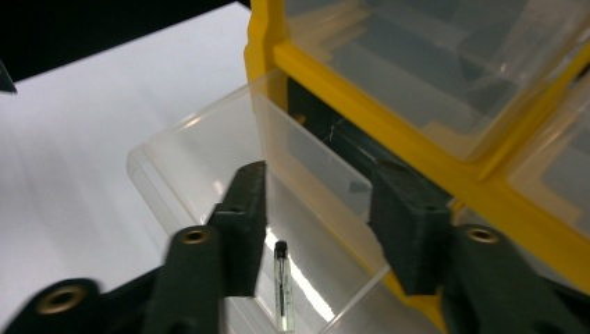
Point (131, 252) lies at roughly 22.1cm from the camera.
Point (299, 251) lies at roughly 21.9cm from the camera.
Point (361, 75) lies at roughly 13.4cm from the camera.
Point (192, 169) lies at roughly 17.5cm from the camera.
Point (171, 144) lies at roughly 15.5cm from the camera.
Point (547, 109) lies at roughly 8.2cm from the camera.
